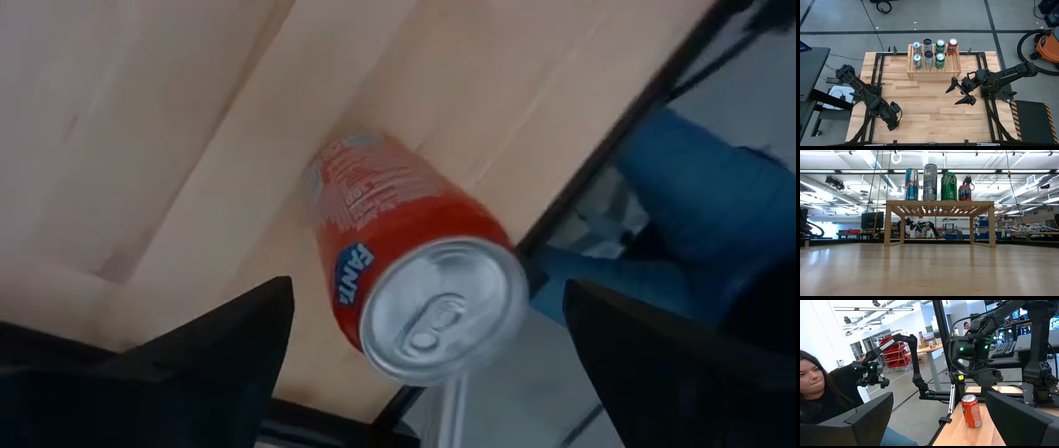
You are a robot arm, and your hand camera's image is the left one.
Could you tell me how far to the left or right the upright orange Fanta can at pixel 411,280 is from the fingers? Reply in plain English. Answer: Estimate: 0.3 in left.
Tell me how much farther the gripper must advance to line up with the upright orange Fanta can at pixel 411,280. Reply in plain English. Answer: 0.4 in ahead.
